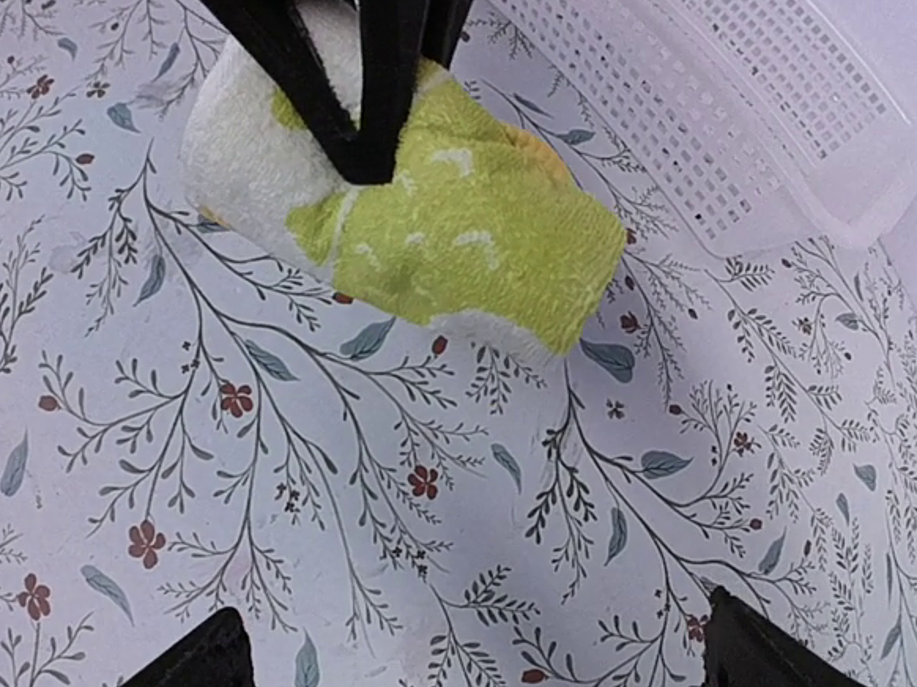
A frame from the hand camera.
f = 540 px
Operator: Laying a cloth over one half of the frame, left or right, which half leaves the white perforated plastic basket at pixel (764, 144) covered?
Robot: right
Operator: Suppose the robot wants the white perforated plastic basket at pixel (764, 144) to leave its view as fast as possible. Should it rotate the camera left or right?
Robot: left
